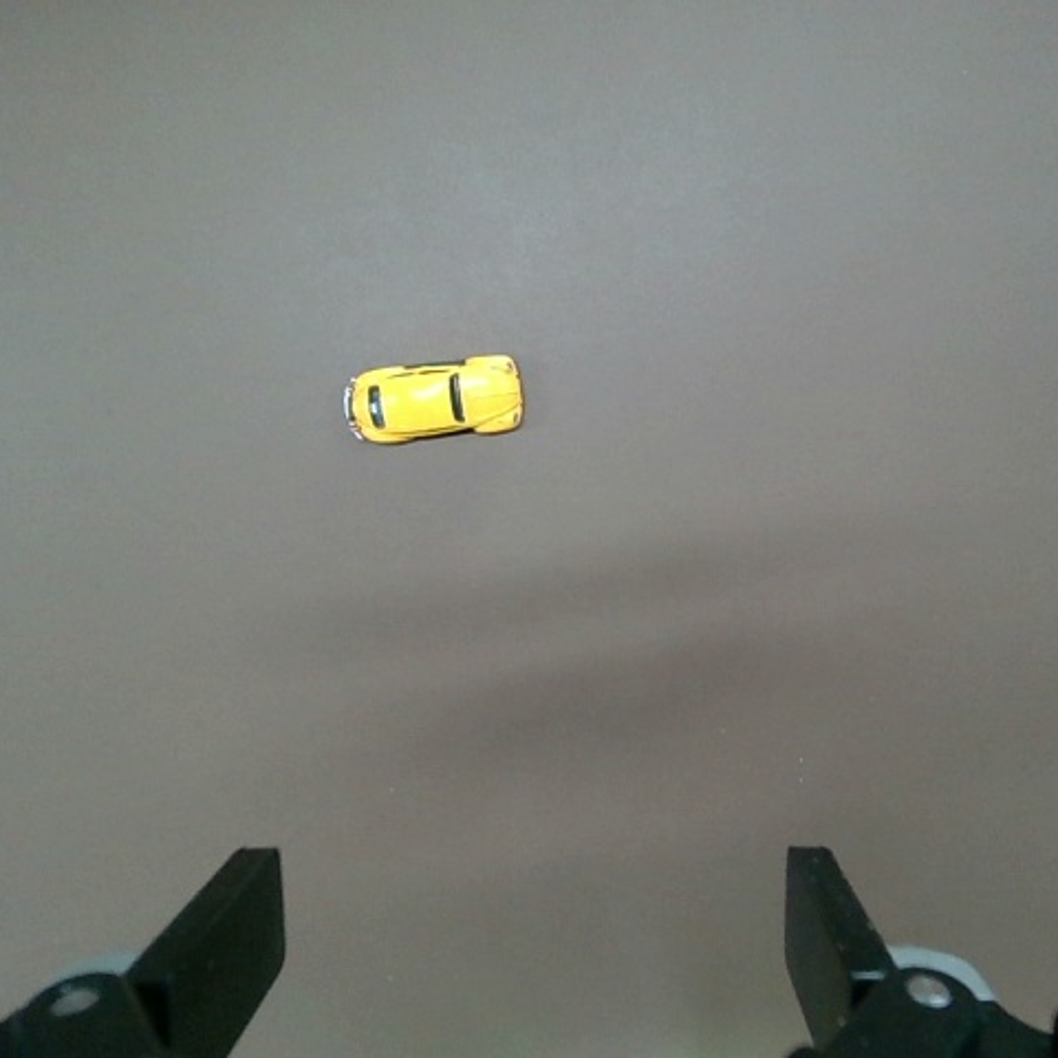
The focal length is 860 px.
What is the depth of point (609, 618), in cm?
58.3
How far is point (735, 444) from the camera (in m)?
0.563
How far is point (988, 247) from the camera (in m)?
0.544
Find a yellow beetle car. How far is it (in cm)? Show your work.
Pixel: (411, 402)
Endpoints: (344, 409), (522, 391)
Span in the image = sqrt((522 - 344)^2 + (409 - 391)^2) = 179 px
Real span: about 11.3 cm
Distance = focal length * real span / span in the image = 860 * 11.3 / 179 = 54.3 cm
